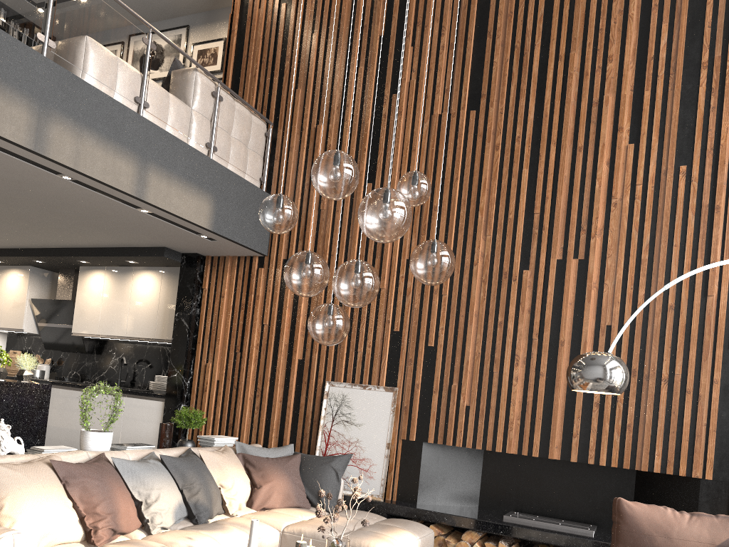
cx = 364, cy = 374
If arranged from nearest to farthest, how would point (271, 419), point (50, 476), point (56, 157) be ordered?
1. point (50, 476)
2. point (56, 157)
3. point (271, 419)

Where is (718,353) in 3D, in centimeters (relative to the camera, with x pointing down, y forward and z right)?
(-15, 452, 257)

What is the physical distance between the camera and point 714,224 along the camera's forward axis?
15.0 ft

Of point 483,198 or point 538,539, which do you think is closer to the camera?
point 538,539

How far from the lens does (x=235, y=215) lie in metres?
5.72

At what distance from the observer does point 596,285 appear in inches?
194

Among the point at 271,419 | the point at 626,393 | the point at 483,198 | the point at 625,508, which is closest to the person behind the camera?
the point at 625,508

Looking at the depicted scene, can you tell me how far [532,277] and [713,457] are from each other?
191 cm

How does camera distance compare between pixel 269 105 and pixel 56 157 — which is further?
pixel 269 105

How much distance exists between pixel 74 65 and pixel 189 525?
10.4 ft

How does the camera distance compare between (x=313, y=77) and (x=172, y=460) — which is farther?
(x=313, y=77)

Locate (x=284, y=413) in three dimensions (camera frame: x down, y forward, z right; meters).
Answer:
(0.37, 6.03, -0.78)

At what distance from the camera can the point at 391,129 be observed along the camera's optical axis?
577 centimetres

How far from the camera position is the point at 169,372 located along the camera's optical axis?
6.48 m

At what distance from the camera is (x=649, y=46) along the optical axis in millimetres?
4863

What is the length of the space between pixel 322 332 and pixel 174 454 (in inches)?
73.5

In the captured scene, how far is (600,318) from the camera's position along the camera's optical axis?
490 cm

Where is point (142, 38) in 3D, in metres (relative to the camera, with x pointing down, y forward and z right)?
(-2.53, 4.68, -1.67)

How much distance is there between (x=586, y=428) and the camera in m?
4.88

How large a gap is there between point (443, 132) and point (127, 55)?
264cm

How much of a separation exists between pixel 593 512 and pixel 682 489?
777 millimetres

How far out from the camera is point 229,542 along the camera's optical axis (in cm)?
391

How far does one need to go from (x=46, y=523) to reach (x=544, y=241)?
161 inches
